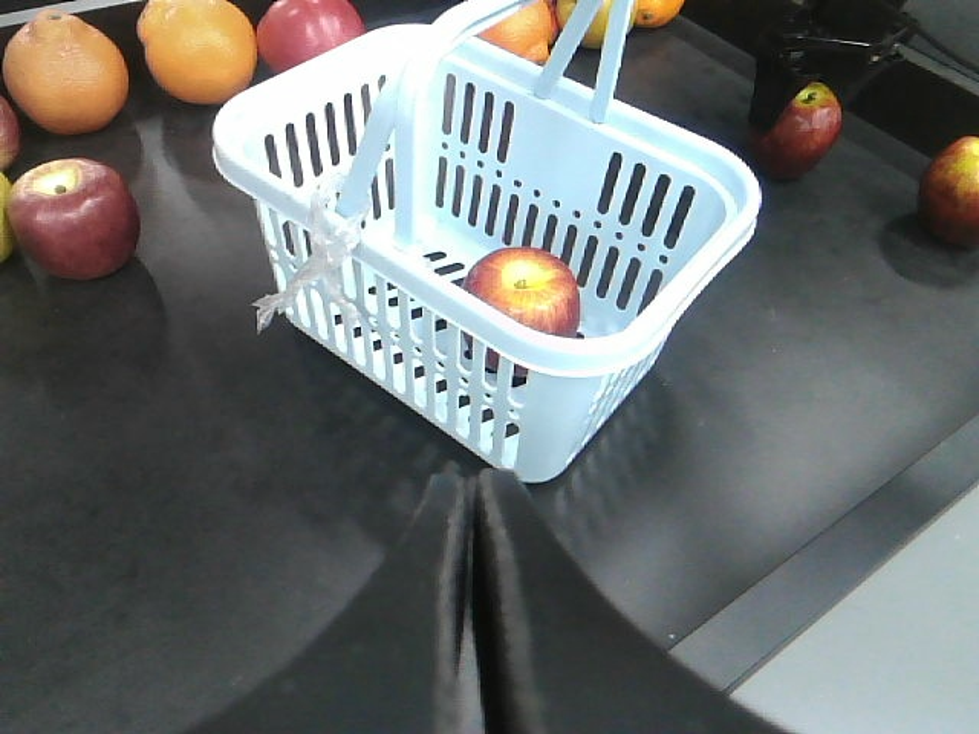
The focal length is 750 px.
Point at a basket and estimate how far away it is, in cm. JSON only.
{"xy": [470, 152], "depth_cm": 51.7}
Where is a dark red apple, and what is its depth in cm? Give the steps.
Position in the image: (787, 152)
Edge pixels: (782, 113), (819, 160)
Span in pixels = √((819 − 782)² + (160 − 113)²) = 60 px
True span ≈ 5.1 cm
Depth = focal length × true span ÷ span in pixels = 750 × 5.1 ÷ 60 = 63.7 cm
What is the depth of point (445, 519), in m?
0.097
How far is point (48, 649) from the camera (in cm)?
36.4
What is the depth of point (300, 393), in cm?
47.4
